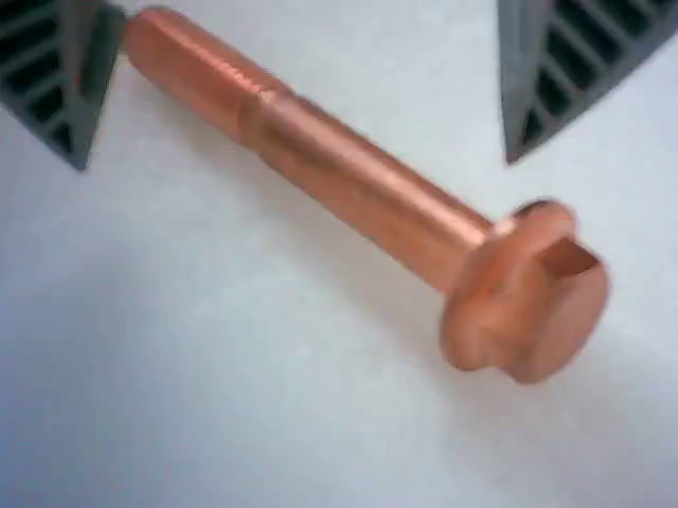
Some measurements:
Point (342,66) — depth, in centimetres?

Roughly 12.6 centimetres from the viewpoint.

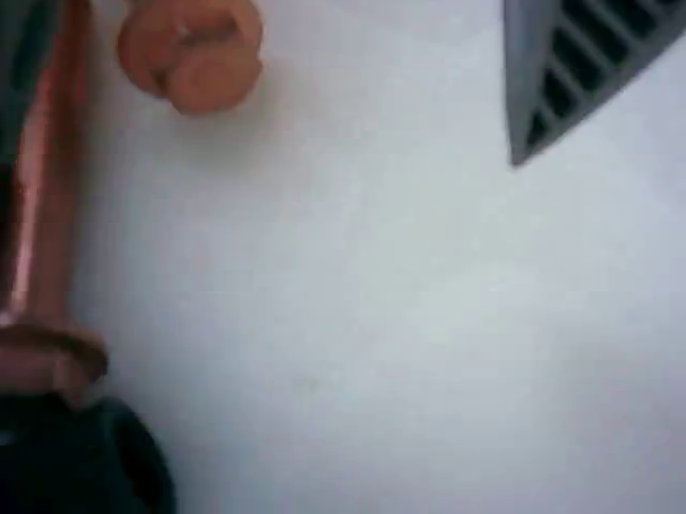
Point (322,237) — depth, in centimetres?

Roughly 15.8 centimetres from the viewpoint.

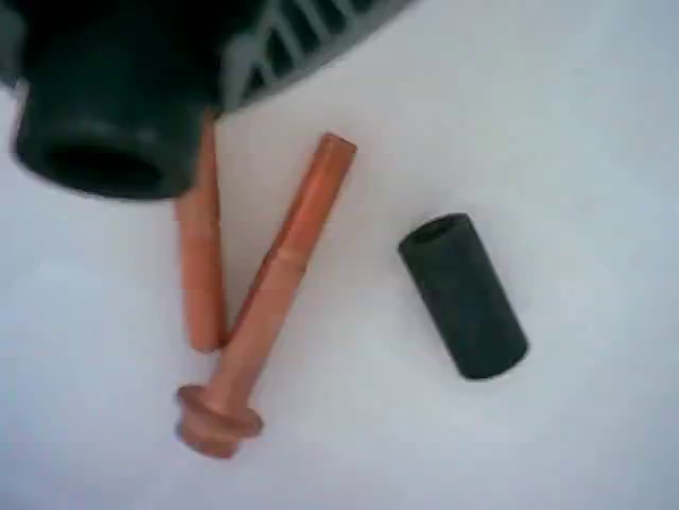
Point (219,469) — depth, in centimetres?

Roughly 21.8 centimetres from the viewpoint.

